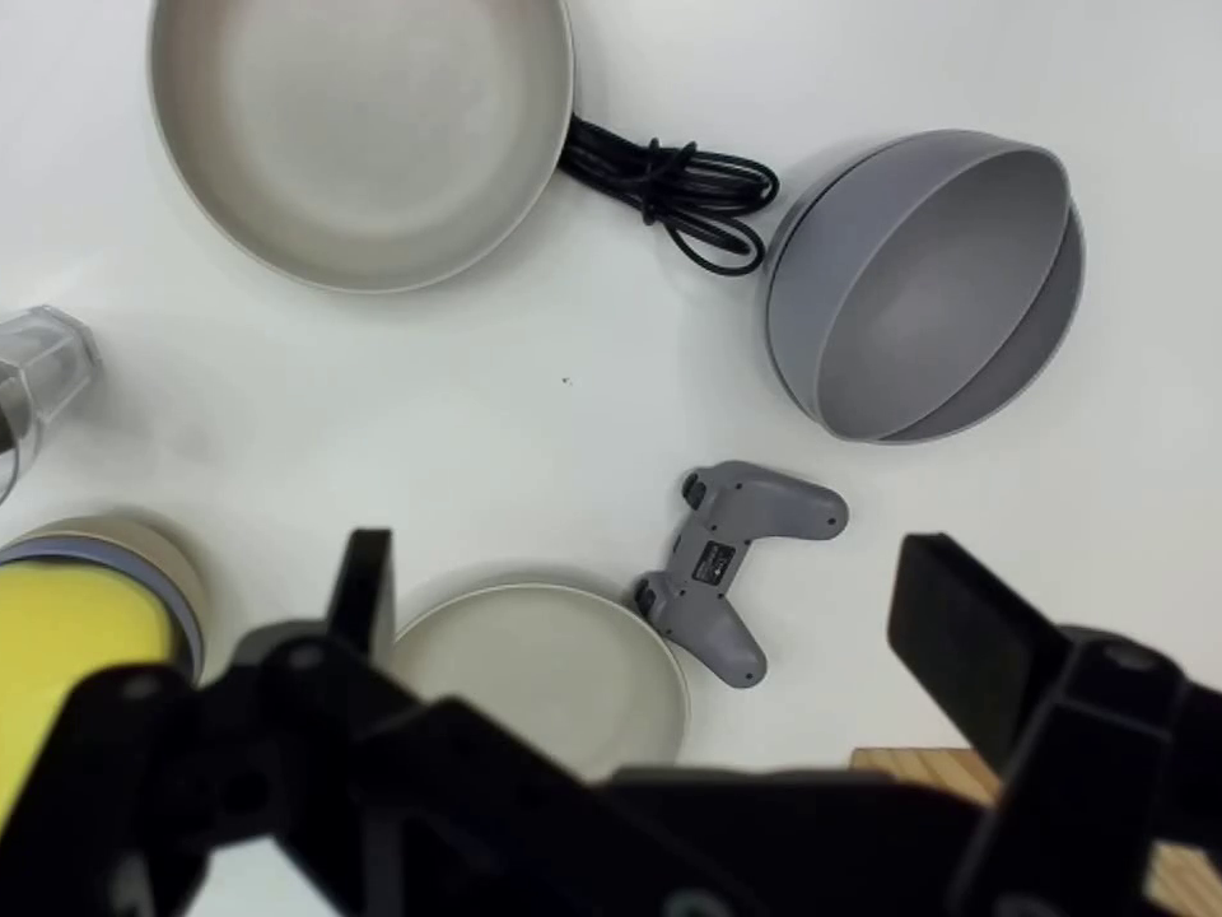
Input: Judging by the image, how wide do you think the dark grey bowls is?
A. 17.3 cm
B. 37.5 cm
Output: A. 17.3 cm
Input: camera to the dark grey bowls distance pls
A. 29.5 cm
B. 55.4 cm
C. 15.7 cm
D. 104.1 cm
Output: B. 55.4 cm
